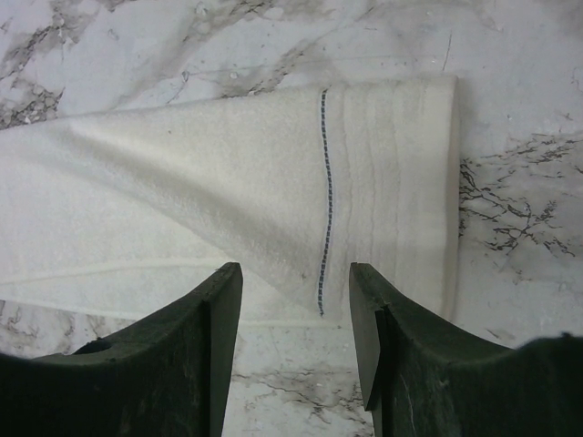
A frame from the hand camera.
Distance from the fingertips to the white towel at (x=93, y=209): 247 millimetres.
